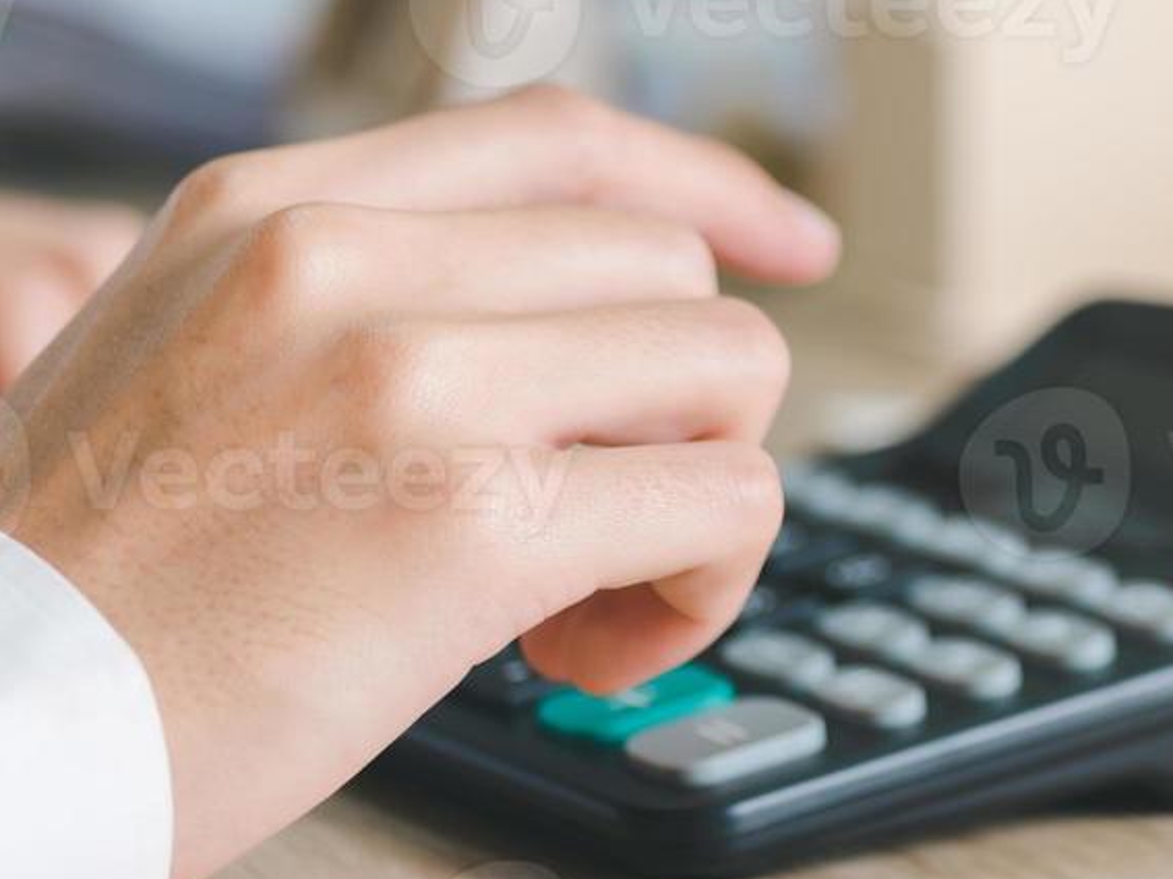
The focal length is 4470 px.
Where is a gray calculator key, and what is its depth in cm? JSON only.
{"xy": [729, 743], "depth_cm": 52.7}
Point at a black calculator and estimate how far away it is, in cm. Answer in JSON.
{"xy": [1047, 604], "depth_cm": 56.1}
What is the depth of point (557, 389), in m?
0.523
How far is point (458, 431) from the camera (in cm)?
51.5
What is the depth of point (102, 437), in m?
0.517
